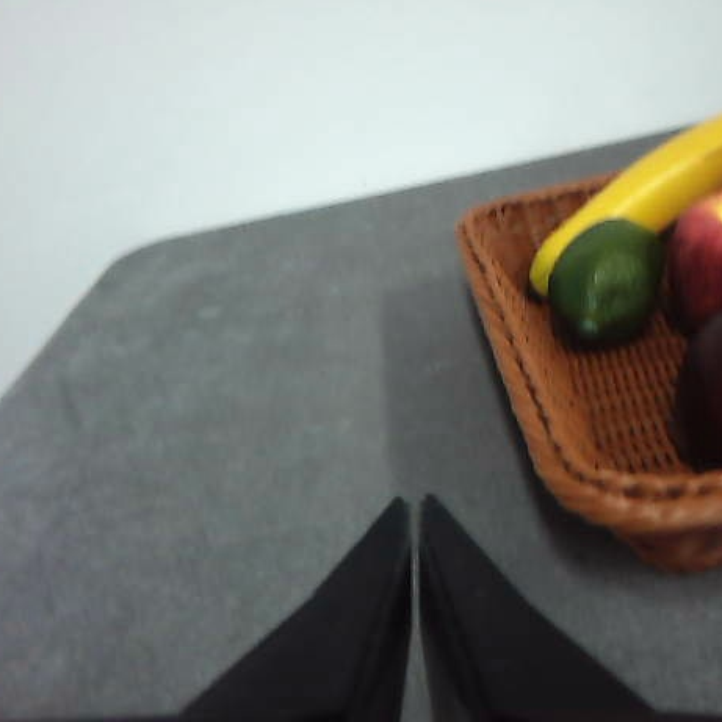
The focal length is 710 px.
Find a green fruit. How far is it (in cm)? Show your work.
Location: (608, 274)
Endpoints: (557, 259), (656, 304)
Size in the image = √((656 - 557)² + (304 - 259)²) = 109 px
True size ≈ 5.4 cm
Distance from the camera = focal length × true size / size in the image = 710 × 5.4 / 109 = 35.2 cm
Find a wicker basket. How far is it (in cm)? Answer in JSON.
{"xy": [589, 409], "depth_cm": 33.6}
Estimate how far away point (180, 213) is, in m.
0.70
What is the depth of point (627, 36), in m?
0.67
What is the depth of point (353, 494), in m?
0.33
